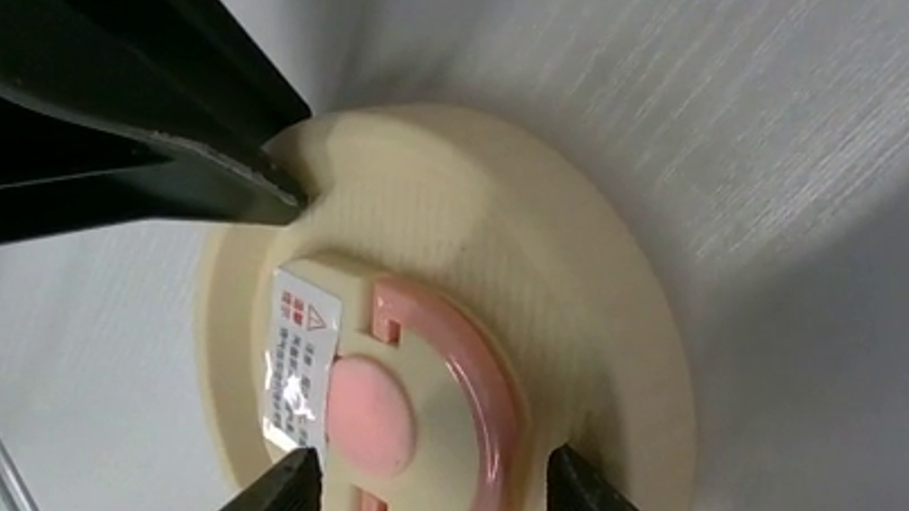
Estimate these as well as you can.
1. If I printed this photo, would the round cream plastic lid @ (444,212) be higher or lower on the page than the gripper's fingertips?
higher
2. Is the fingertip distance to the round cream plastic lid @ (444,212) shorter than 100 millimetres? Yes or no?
yes
